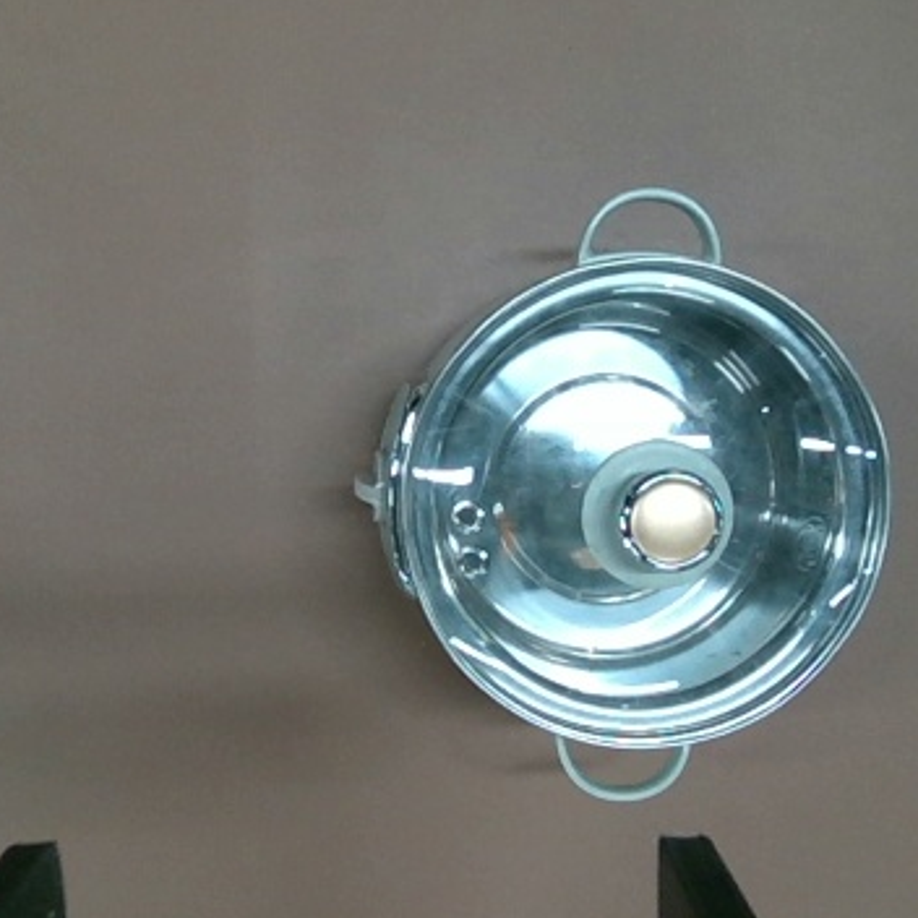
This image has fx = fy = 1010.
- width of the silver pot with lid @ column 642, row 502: 24.4 centimetres
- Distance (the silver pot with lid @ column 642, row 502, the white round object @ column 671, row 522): 1.5 centimetres
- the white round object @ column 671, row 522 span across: 3.8 centimetres
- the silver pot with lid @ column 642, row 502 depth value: 44.4 centimetres
